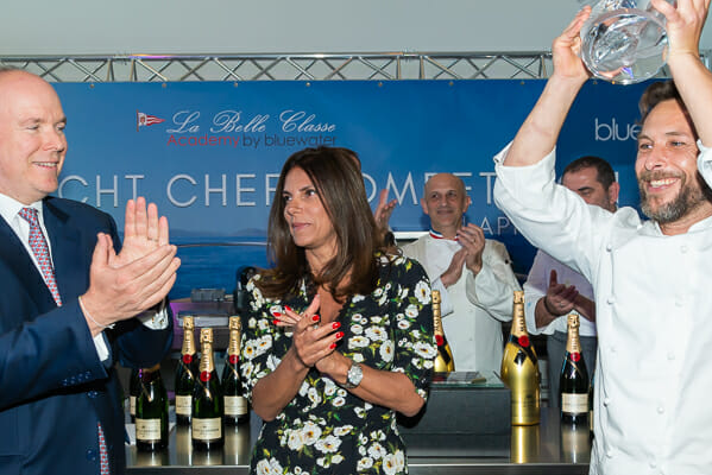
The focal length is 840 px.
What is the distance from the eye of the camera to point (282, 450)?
1715mm

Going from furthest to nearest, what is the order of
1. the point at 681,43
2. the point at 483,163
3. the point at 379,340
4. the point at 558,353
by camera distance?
the point at 483,163 → the point at 558,353 → the point at 379,340 → the point at 681,43

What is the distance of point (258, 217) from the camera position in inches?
203

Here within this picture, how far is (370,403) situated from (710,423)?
2.13 feet

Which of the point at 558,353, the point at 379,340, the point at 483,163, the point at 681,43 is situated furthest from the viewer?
the point at 483,163

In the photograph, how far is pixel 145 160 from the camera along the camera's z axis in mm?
5128

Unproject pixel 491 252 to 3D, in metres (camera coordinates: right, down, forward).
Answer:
(0.62, 0.07, 3.85)

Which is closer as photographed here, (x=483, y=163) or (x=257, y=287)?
(x=257, y=287)

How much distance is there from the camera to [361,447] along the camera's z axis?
1701mm

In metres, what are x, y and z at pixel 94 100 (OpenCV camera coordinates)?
(-1.59, -0.83, 5.12)

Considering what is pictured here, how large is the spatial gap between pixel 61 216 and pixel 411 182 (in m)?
3.54

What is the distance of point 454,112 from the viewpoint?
508 centimetres

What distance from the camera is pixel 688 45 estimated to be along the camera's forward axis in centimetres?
124

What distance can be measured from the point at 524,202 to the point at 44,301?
878mm

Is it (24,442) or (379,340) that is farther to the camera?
(379,340)

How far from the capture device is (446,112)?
16.7 ft

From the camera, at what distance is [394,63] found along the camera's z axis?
5596 millimetres

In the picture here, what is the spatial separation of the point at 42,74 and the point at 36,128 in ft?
14.1

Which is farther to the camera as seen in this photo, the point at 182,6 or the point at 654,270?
the point at 182,6

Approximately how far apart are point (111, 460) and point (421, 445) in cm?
80

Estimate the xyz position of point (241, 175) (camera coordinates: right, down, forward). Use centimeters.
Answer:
(-69, -38, 513)

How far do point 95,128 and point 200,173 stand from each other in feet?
2.27

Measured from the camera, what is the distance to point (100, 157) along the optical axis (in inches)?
202
